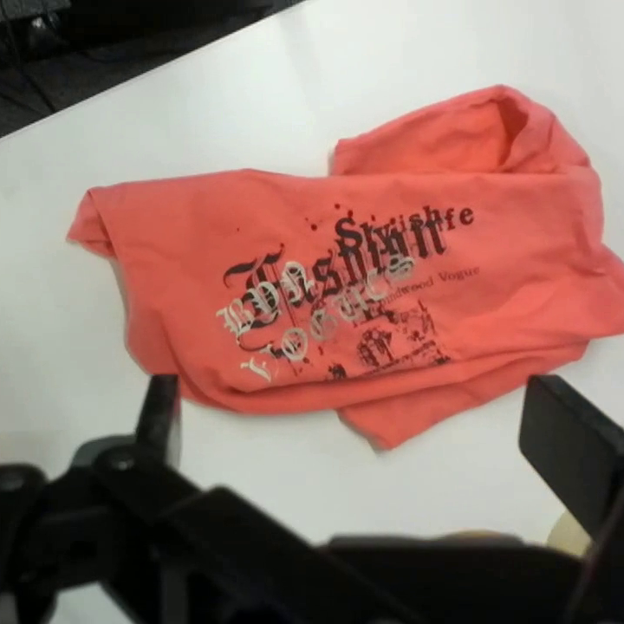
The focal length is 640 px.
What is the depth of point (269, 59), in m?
0.497
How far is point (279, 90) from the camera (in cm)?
50.3
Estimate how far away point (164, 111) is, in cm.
49.2
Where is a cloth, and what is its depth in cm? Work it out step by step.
Pixel: (371, 291)
Edge pixels: (129, 346), (601, 226)
Size in the image = √((601 − 129)² + (346 − 226)²) = 487 px
True size ≈ 39.8 cm
Distance = focal length × true size ÷ size in the image = 640 × 39.8 ÷ 487 = 52.3 cm
